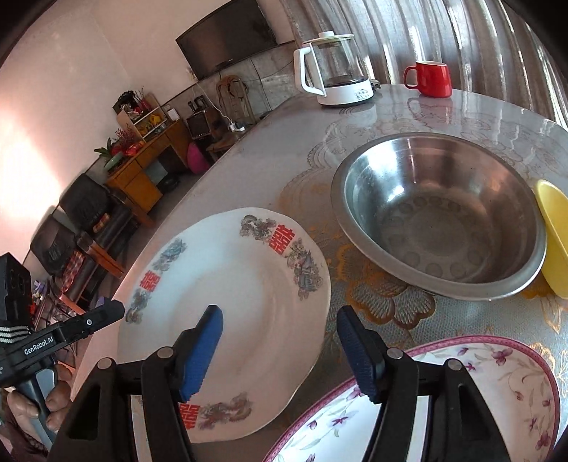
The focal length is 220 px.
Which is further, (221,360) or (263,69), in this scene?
(263,69)

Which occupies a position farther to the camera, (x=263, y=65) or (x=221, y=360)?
(x=263, y=65)

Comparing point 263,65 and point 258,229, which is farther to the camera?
point 263,65

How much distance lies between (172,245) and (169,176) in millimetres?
2971

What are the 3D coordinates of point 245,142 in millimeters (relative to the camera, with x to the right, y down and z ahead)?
(-81, -191, 445)

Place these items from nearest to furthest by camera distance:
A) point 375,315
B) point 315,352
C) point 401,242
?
point 315,352, point 375,315, point 401,242

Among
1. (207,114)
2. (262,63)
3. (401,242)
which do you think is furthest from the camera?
(207,114)

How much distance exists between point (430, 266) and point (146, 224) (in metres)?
2.623

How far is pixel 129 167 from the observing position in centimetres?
191.0

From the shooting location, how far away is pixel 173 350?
0.069 metres

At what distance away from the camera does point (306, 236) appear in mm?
155

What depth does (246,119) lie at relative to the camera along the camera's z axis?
197.2 cm

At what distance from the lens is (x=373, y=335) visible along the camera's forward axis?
0.079 m

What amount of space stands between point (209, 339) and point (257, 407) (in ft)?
0.155

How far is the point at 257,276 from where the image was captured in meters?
0.181

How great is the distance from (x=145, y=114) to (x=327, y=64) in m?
2.938

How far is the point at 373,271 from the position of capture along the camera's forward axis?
0.159m

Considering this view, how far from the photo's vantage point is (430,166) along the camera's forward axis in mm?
176

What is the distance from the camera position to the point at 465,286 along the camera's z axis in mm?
78

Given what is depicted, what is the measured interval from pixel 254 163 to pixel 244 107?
1898 mm

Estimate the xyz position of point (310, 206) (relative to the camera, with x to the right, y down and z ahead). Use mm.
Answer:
(28, -27, 235)

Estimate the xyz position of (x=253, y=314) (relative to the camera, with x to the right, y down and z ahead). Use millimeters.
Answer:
(-24, 66, 166)

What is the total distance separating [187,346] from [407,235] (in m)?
0.178
